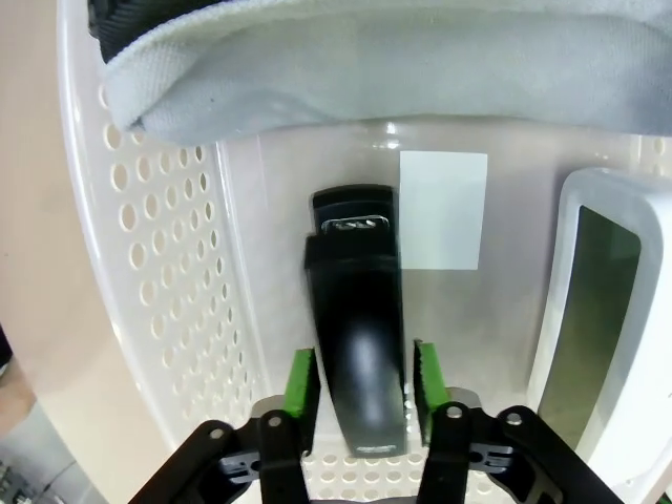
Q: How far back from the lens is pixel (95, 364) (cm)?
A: 21.2 cm
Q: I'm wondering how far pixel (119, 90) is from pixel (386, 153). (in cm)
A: 10.1 cm
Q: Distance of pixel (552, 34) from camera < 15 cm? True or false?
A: true
